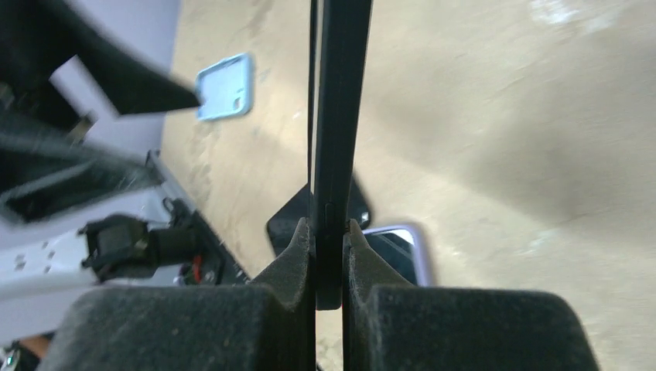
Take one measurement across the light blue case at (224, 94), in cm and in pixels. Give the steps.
True span ≈ 8.3 cm
Edge pixels: (223, 60), (226, 117)
Apparent span = sqrt((226 - 223)^2 + (117 - 60)^2) = 57 px
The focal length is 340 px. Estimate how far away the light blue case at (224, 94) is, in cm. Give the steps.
Depth = focal length * true span / apparent span = 340 * 8.3 / 57 = 49.5 cm
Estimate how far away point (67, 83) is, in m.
0.577
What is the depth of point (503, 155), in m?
0.214
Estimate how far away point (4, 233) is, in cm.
61.9
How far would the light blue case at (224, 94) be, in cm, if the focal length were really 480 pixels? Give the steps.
Depth = focal length * true span / apparent span = 480 * 8.3 / 57 = 69.9 cm
